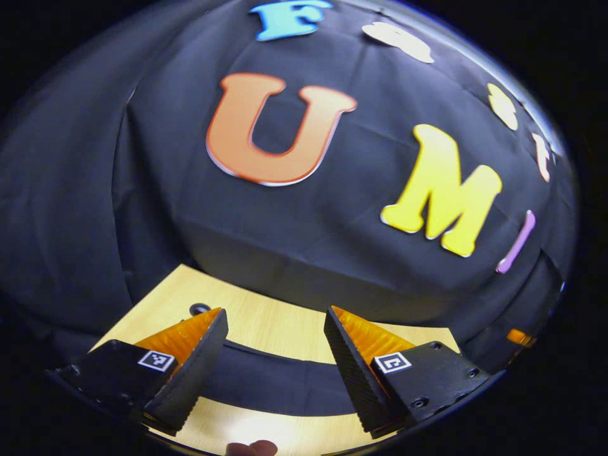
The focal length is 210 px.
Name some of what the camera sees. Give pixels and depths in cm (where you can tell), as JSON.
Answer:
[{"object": "round dark grommet", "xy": [199, 309]}, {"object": "light wooden table", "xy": [271, 326], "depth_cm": 43.6}]

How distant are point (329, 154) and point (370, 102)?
0.586ft

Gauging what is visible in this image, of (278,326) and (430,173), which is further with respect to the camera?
(278,326)

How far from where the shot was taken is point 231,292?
498mm

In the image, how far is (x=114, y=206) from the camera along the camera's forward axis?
0.390m

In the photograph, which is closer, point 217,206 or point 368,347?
point 368,347

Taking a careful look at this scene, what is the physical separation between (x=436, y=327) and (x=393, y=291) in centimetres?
40.1

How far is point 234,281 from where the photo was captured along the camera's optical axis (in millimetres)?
528

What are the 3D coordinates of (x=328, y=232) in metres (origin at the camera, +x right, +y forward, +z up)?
(0.054, 0.444, -0.012)

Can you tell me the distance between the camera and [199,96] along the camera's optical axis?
1.150 ft

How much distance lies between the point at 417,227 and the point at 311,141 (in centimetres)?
32.5

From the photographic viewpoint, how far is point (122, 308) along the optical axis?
0.467 meters

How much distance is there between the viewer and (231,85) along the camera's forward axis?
34.8cm

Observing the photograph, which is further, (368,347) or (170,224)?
(170,224)

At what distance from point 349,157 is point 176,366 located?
441mm

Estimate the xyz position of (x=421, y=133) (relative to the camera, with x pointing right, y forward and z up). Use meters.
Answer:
(0.270, 0.353, 0.238)

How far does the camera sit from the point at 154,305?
339 millimetres

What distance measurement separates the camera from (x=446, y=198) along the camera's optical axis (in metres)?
0.397
